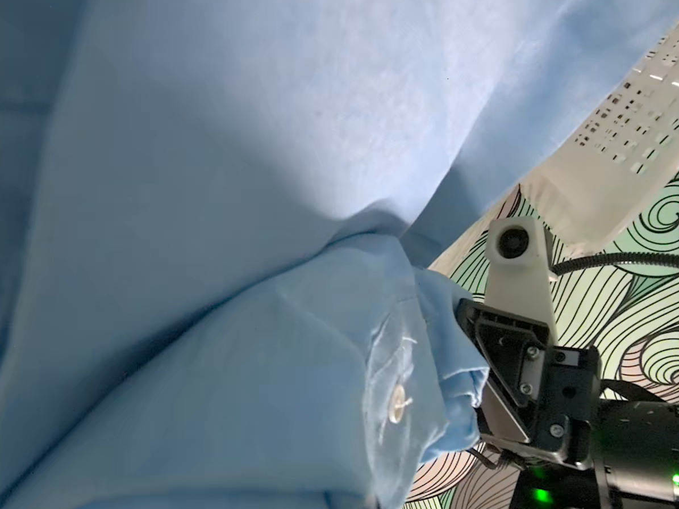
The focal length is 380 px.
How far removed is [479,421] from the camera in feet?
0.64

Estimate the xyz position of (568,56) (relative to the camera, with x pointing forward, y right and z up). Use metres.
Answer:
(0.161, 0.094, 0.075)

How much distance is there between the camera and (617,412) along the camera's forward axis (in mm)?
238

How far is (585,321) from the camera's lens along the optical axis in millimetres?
597

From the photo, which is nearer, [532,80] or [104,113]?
[104,113]

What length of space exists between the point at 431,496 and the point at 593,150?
0.73 m

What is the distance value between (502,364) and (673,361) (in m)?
0.54

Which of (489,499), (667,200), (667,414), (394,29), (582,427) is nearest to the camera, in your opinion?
(394,29)

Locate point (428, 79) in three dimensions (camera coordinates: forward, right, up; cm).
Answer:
(9.2, 2.1, 3.8)

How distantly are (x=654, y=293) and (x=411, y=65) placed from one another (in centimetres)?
64.8

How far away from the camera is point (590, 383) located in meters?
0.20

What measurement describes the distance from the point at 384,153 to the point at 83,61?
0.214ft

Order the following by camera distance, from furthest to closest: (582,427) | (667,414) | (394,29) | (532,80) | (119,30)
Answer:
(667,414) → (582,427) → (532,80) → (394,29) → (119,30)

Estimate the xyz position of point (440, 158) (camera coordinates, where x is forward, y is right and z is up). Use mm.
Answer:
(121, 31, 28)

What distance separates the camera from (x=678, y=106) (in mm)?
246

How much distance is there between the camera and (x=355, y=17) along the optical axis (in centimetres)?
6.8

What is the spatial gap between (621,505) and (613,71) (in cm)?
25.0

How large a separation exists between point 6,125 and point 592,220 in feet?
1.06

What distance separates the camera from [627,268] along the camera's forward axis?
56.3 centimetres

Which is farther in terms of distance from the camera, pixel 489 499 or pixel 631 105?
pixel 489 499

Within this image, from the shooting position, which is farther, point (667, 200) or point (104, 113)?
point (667, 200)

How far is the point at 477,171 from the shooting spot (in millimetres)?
176

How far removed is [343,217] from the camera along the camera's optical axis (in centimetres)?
10.0
